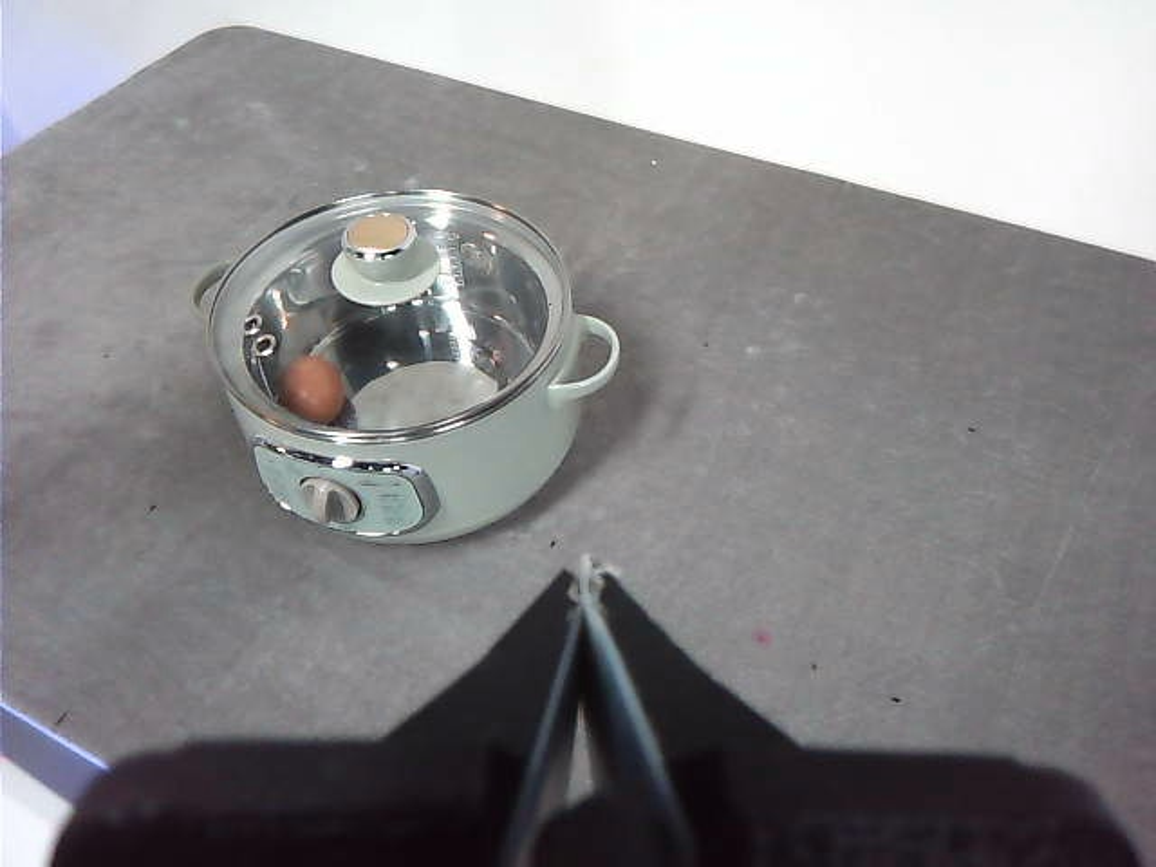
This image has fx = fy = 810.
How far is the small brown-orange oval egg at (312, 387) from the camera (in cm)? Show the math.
Real span ≈ 5.3 cm
Endpoints: (283, 372), (346, 404)
Apparent span = √((346 − 283)² + (404 − 372)²) = 71 px
Depth = focal length × real span / apparent span = 810 × 5.3 / 71 = 60.5 cm
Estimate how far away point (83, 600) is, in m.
0.553
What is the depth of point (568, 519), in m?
0.595
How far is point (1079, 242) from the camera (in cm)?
78.1
